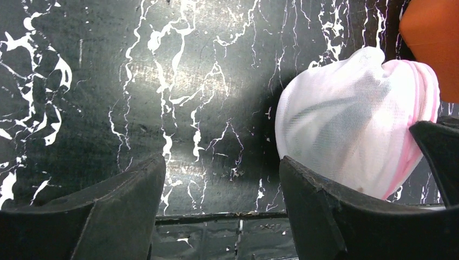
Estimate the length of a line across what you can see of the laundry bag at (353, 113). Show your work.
True span ~ 12.7 cm
Endpoints: (286, 87), (410, 135)
Span in pixels = sqrt((410 - 286)**2 + (135 - 87)**2) = 133 px
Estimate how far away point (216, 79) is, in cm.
27.0
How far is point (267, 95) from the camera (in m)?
0.301
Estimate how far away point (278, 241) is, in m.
0.334
